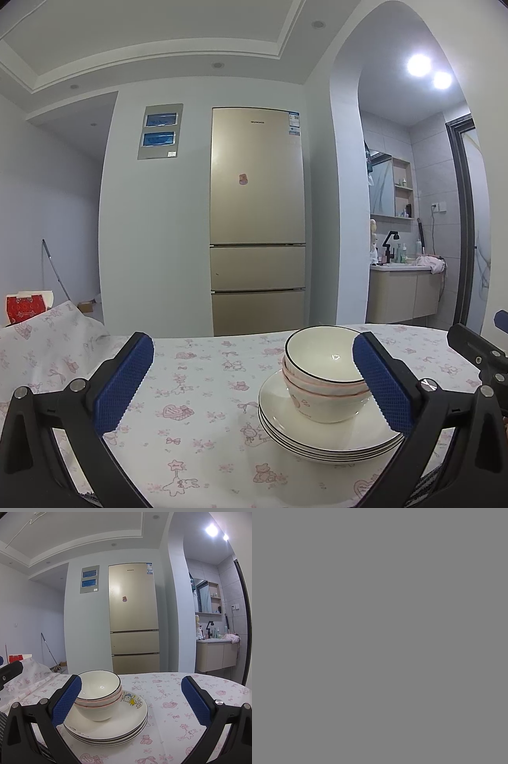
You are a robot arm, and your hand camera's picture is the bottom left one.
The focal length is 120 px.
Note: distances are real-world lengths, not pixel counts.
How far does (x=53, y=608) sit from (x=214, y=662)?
404.9cm

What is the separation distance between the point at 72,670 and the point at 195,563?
9.830 feet

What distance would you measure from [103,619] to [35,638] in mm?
2016

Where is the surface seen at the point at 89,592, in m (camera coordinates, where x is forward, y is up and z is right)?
(1.804, 0.761, -0.603)

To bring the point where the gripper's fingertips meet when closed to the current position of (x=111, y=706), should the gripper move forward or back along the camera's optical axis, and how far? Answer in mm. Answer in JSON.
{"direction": "forward", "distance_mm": 89}

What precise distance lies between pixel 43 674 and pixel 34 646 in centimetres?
253.5

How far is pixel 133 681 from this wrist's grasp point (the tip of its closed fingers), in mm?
427

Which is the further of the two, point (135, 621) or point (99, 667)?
point (99, 667)

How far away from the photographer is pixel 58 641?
3.27 metres

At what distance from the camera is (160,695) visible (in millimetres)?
371

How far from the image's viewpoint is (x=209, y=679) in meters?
0.42

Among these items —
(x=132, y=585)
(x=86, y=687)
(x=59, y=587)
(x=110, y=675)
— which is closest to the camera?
(x=86, y=687)

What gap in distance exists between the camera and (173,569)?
4.131 ft

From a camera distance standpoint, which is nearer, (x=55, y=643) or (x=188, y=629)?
(x=188, y=629)

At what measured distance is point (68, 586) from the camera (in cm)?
182.8

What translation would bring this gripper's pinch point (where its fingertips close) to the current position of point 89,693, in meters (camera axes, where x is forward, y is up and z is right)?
(0.111, -0.084, -0.089)

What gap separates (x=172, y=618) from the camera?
151.6cm

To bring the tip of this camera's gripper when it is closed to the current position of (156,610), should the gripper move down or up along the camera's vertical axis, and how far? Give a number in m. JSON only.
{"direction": "up", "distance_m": 0.343}

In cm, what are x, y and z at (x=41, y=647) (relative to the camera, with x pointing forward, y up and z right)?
(254.0, -22.1, -223.3)

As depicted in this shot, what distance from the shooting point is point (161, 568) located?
67.38 inches

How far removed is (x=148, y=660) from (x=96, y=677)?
104.3cm

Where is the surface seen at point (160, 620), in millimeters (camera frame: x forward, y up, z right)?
(1754, 279, 530)

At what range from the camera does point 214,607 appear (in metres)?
1.62

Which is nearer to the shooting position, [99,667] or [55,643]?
[99,667]

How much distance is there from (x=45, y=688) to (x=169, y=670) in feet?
5.52

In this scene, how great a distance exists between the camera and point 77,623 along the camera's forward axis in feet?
6.05

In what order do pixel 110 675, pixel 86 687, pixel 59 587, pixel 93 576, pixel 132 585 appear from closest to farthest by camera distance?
pixel 86 687 → pixel 110 675 → pixel 132 585 → pixel 93 576 → pixel 59 587
